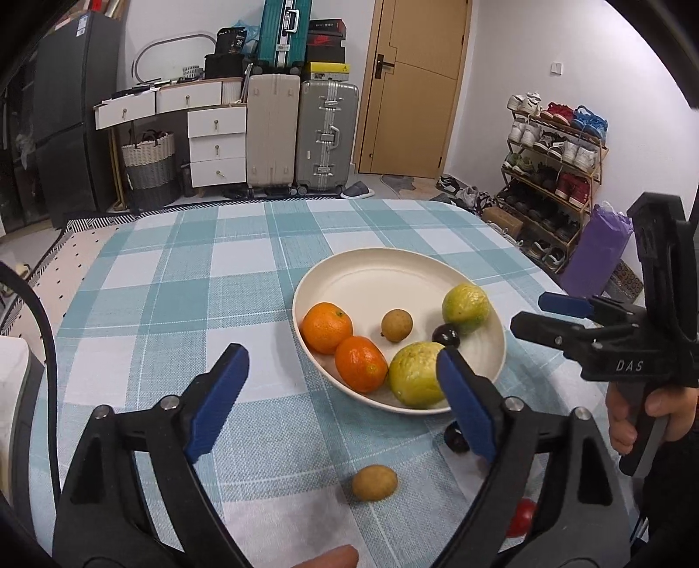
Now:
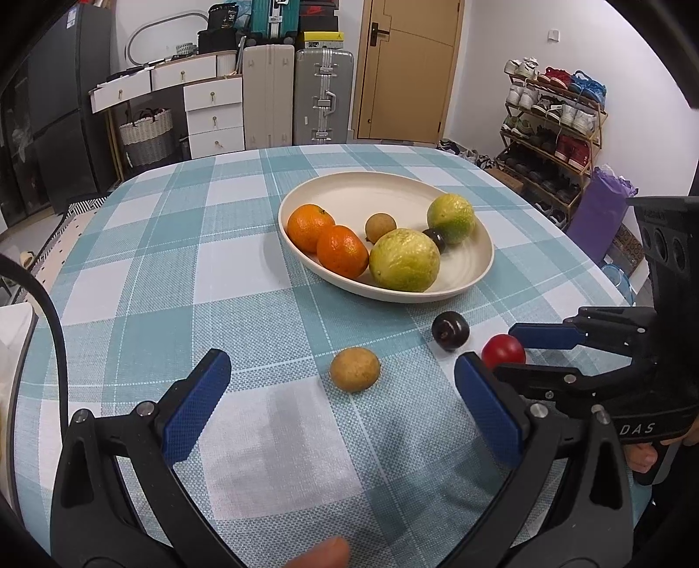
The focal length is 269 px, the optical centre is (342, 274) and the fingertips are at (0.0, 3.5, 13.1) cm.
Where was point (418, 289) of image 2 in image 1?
[435, 403]
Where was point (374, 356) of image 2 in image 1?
[392, 473]
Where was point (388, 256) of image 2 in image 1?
[409, 378]
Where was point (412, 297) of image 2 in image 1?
[429, 412]
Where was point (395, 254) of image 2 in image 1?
[417, 378]
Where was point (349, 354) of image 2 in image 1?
[370, 473]
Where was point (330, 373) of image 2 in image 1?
[352, 486]
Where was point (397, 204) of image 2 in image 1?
[411, 286]
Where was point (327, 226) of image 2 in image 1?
[345, 333]
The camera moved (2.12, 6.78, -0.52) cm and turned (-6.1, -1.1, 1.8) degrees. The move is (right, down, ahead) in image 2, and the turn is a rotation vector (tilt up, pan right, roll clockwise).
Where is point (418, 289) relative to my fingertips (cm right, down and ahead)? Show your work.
In image 1: (435, 403)
Lens distortion: too large to triangulate
Depth ≈ 19.8 cm
Right of the camera ≈ 5.8 cm
Down from the camera ≈ 1.2 cm
Offset = (right, down, depth) − fingertips = (5.8, 1.2, 19.8) − (0.0, 3.5, 13.1) = (5.8, -2.3, 6.7) cm
Would the fingertips close on that exact spot? no
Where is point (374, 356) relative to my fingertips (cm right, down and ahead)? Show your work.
In image 1: (392, 473)
Lens distortion: too large to triangulate
Depth ≈ 16.0 cm
Right of the camera ≈ 2.0 cm
Down from the camera ≈ 5.1 cm
Offset = (right, down, depth) − fingertips = (2.0, 5.1, 16.0) − (0.0, 3.5, 13.1) = (2.0, 1.6, 2.9) cm
Would the fingertips close on that exact spot? no
